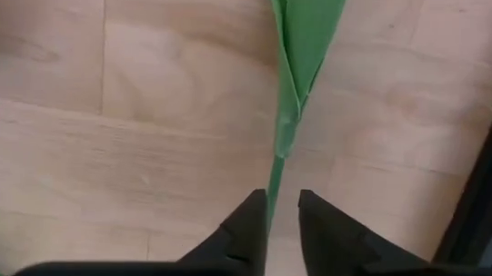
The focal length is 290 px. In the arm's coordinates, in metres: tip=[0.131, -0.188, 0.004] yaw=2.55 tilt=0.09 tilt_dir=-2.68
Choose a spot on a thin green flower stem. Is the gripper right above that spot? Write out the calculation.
Thin green flower stem: pixel (273, 180)
Where the gripper would land: (282, 188)
Offset right in the image ≈ -0.004 m
Offset up in the image ≈ 0.004 m
Image right, in the arm's axes = (cos(yaw), sin(yaw)) = (cos(2.55), sin(2.55)) = (-0.830, 0.558)
Image up, in the arm's axes = (-sin(yaw), cos(yaw)) = (-0.558, -0.830)
Move = offset right * image right + offset up * image up = -0.004 * (-0.830, 0.558) + 0.004 * (-0.558, -0.830) = (0.001, -0.006) m
Goal = tip + move = (0.131, -0.188) + (0.001, -0.006) = (0.132, -0.194) m
Length of the move = sqrt(0.001^2 + (-0.006)^2) = 0.006 m
Lined up (within 0.02 m)? 0.006 < 0.02, so yes
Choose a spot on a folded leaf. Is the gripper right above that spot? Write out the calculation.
Folded leaf: pixel (306, 30)
Where the gripper would land: (282, 188)
Offset right in the image ≈ 0.005 m
Offset up in the image ≈ 0.059 m
Image right, in the arm's axes = (cos(yaw), sin(yaw)) = (cos(2.55), sin(2.55)) = (-0.830, 0.558)
Image up, in the arm's axes = (-sin(yaw), cos(yaw)) = (-0.558, -0.830)
Move = offset right * image right + offset up * image up = 0.005 * (-0.830, 0.558) + 0.059 * (-0.558, -0.830) = (-0.037, -0.046) m
Goal = tip + move = (0.131, -0.188) + (-0.037, -0.046) = (0.094, -0.234) m
Length of the move = sqrt((-0.037)^2 + (-0.046)^2) = 0.059 m
Lined up (within 0.02 m)? 0.059 >= 0.02, so no
